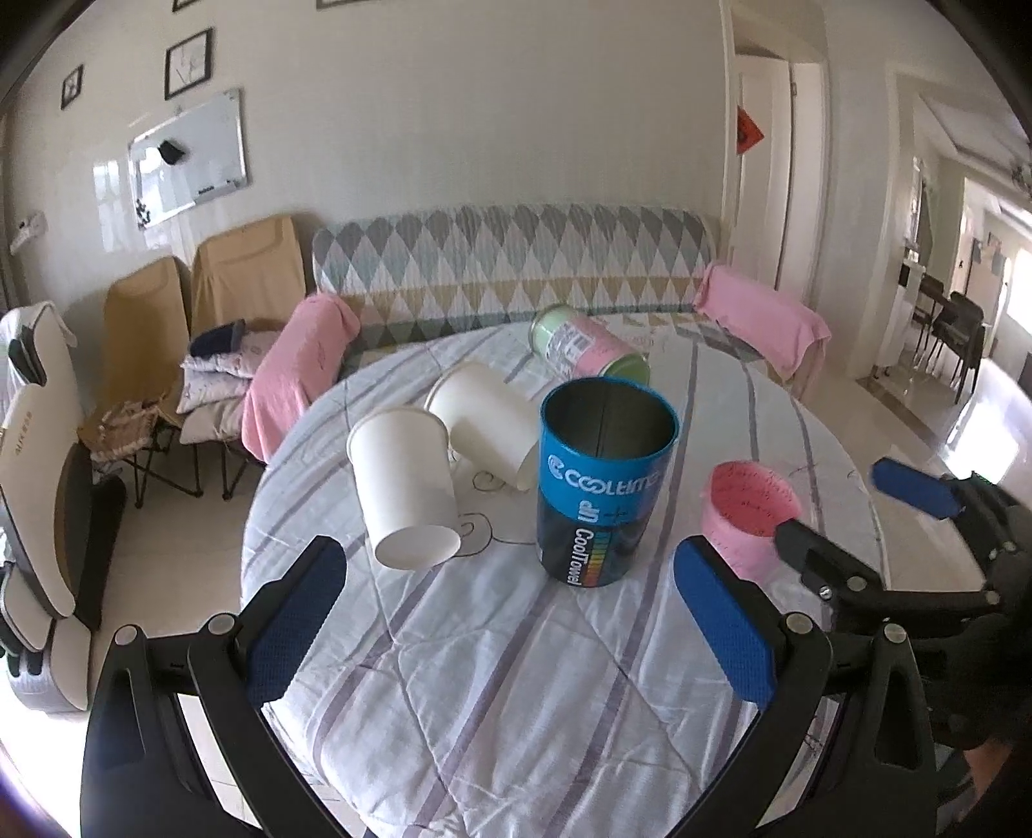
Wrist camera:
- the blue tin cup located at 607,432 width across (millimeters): 57
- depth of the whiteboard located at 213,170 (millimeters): 951
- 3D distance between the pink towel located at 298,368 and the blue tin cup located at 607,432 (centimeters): 78.2
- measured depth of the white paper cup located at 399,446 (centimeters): 23.5
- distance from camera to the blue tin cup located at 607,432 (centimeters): 22.2
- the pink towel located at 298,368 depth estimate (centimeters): 79.3
